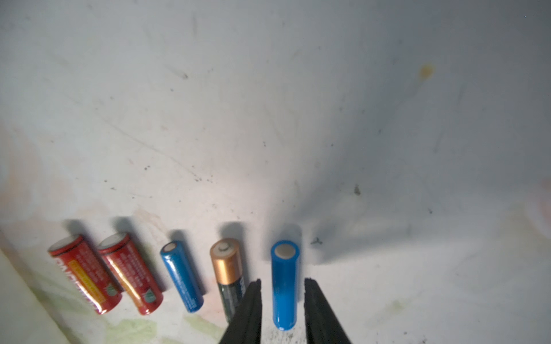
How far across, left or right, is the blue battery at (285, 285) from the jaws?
Something like 0.4 cm to the right.
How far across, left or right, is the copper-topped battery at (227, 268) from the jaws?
Something like 2.4 cm to the left.
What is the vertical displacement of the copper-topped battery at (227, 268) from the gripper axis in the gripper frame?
That's 0.9 cm up, gripper frame.
